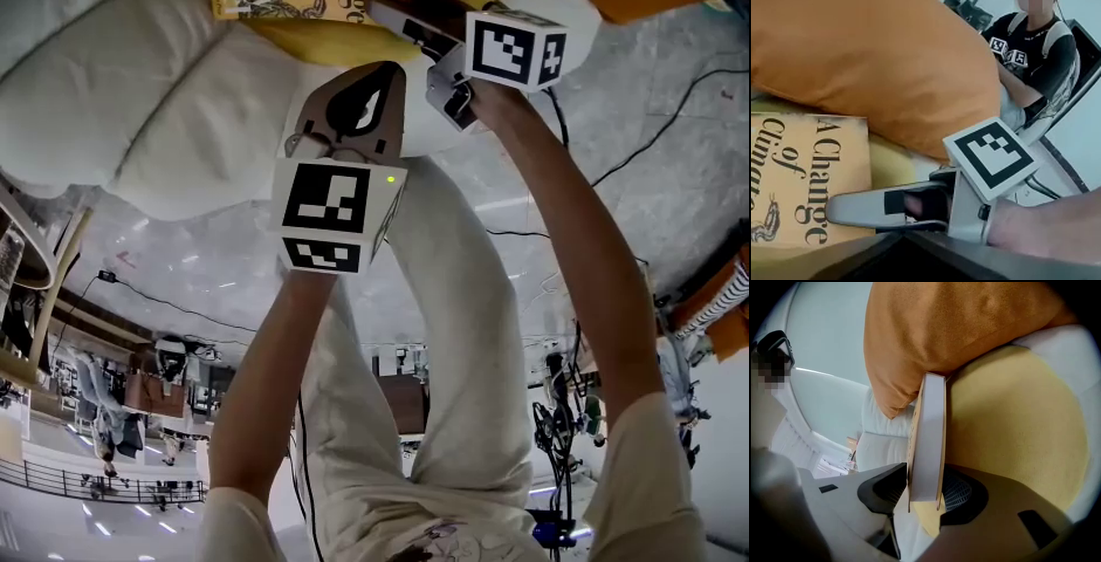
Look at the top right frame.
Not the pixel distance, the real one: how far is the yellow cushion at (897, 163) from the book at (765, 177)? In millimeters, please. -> The yellow cushion at (897, 163) and the book at (765, 177) are 171 millimetres apart.
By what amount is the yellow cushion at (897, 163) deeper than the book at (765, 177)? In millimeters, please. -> The yellow cushion at (897, 163) is more remote from the camera than the book at (765, 177) by 130 millimetres.
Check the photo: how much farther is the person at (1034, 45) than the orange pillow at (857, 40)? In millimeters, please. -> The depth gap between the orange pillow at (857, 40) and the farther person at (1034, 45) is 509 millimetres.
